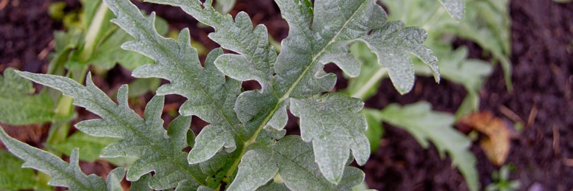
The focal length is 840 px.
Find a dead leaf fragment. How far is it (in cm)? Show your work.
Location: (492, 133)
Edge pixels: (475, 113), (507, 157)
Span in pixels = √((507 - 475)² + (157 - 113)²) = 54 px
Actual span ≈ 6.5 cm
Distance = focal length × actual span / span in pixels = 840 × 6.5 / 54 = 101.1 cm
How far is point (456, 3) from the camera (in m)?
0.515
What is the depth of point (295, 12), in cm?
53.5
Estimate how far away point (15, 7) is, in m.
0.893
